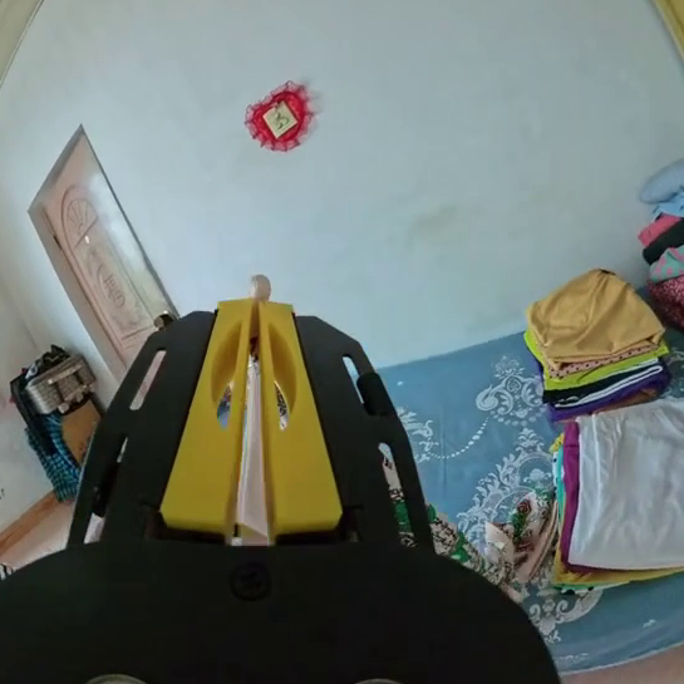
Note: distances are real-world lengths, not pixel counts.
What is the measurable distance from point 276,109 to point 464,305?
1302mm

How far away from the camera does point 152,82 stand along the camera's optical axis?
1495mm

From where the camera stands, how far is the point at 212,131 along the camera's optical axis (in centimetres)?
158.2

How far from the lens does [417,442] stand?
1317 millimetres

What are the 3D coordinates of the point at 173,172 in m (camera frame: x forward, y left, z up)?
(1.760, 0.960, 1.014)

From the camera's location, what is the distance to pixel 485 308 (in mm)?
1635

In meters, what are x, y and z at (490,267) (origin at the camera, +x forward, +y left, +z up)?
(1.544, -0.684, 0.318)

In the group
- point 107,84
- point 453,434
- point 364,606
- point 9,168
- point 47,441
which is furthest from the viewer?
point 47,441

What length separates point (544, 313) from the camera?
124.8 centimetres

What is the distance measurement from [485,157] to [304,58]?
0.925m

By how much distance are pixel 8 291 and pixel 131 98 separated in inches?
134.56

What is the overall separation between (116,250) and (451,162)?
237.4 centimetres

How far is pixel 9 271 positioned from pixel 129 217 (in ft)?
8.604

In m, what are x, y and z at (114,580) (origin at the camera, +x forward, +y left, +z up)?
(0.040, 0.032, -0.039)

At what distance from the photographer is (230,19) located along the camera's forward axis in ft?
4.095

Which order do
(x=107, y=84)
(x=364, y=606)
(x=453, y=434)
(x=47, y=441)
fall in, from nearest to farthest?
(x=364, y=606)
(x=453, y=434)
(x=107, y=84)
(x=47, y=441)

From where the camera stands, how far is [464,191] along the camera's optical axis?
142.3cm

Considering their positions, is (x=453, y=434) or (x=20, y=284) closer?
(x=453, y=434)

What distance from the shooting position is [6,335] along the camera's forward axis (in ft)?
9.788

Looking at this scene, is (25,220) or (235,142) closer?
(235,142)

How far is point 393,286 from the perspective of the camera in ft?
5.643

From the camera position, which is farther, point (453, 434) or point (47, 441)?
point (47, 441)

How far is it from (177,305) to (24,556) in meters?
3.362
